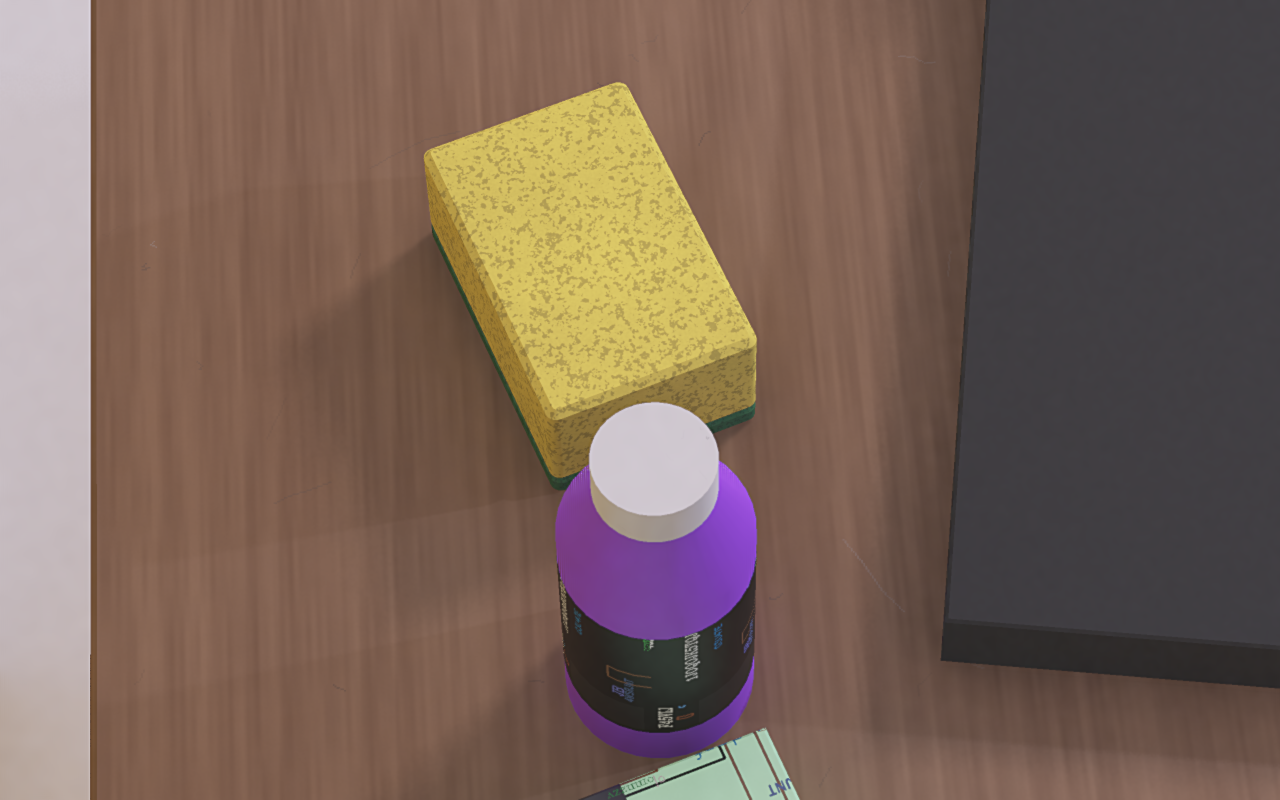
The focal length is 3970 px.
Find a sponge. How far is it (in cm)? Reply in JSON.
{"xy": [588, 275], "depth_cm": 102.9}
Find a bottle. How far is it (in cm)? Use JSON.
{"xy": [657, 585], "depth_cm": 93.2}
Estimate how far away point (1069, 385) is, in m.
1.03
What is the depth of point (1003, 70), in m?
1.08
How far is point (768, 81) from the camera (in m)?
1.11
